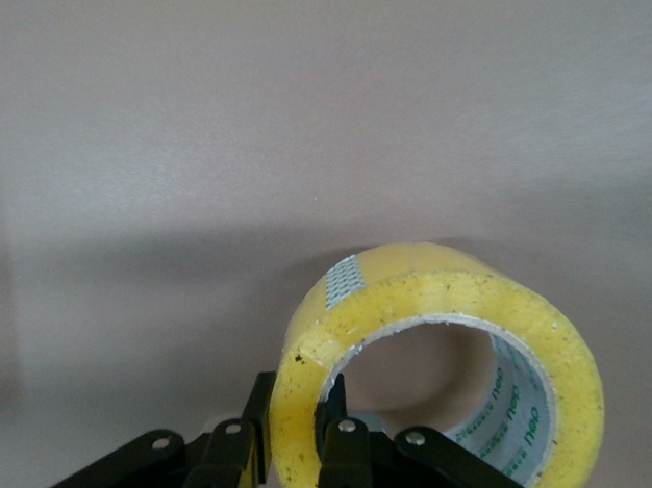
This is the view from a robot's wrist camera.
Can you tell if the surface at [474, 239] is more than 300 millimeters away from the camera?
no
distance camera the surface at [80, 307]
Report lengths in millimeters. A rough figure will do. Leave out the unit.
220
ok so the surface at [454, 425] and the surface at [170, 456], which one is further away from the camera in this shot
surface at [454, 425]
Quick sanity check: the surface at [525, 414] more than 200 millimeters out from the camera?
no
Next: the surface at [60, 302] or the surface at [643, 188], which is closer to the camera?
surface at [643, 188]
